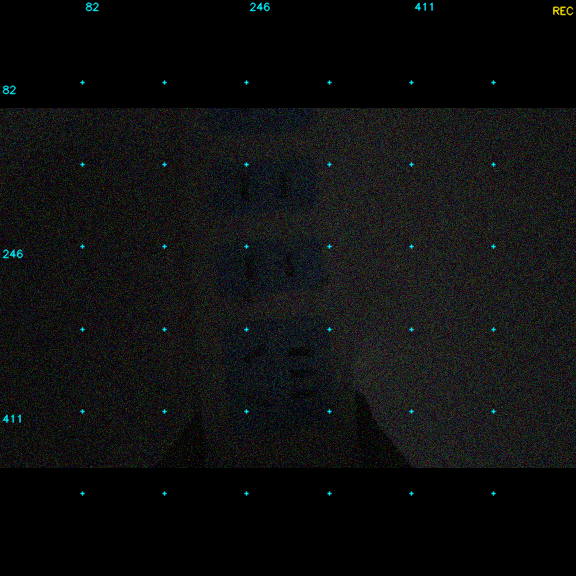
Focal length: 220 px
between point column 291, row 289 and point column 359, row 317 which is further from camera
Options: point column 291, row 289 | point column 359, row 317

point column 359, row 317

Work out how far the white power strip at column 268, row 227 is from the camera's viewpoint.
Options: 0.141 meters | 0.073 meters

0.073 meters

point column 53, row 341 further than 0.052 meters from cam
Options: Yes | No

Yes

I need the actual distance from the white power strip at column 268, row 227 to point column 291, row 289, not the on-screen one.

0.021 meters

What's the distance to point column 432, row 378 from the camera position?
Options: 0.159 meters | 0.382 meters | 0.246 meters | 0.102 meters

0.102 meters

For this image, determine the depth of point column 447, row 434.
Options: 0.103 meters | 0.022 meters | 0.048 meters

0.103 meters

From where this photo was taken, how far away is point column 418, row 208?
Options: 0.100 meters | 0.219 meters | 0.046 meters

0.100 meters

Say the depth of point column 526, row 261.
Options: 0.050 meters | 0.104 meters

0.104 meters

